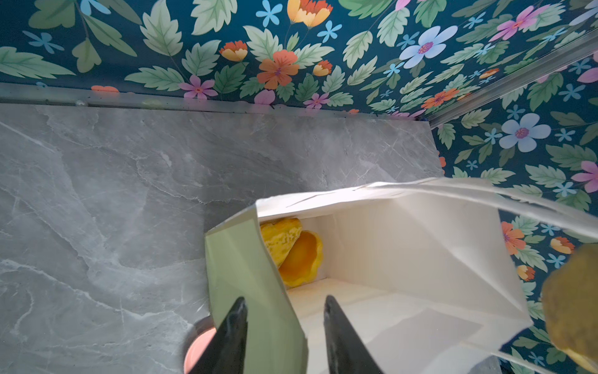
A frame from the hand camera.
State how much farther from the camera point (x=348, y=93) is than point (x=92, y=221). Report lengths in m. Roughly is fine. 0.19m
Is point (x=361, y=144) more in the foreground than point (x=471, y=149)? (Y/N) Y
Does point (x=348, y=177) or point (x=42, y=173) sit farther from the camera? point (x=348, y=177)
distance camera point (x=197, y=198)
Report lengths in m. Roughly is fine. 0.33m
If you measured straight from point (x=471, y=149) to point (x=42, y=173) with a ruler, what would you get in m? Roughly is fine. 0.95m
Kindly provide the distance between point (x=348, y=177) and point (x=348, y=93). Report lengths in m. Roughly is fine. 0.18m
